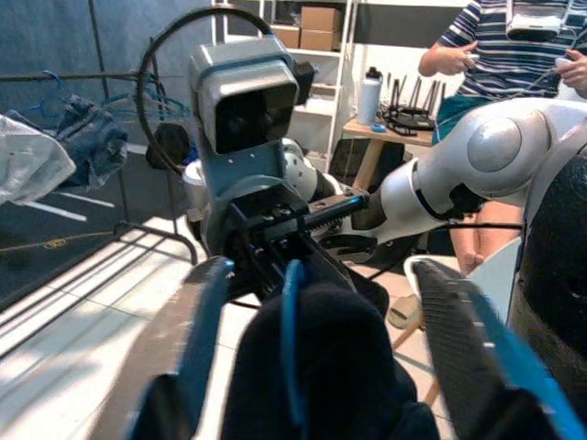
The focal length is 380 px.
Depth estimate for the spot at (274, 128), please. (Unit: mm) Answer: 206 mm.
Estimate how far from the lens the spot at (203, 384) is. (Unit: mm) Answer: 78 mm.
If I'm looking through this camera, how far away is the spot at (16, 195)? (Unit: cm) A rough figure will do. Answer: 97 cm.
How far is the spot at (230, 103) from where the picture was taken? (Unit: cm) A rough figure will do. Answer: 18 cm.
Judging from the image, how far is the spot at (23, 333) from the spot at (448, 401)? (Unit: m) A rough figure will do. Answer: 1.51 m.
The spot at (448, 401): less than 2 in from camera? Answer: No.
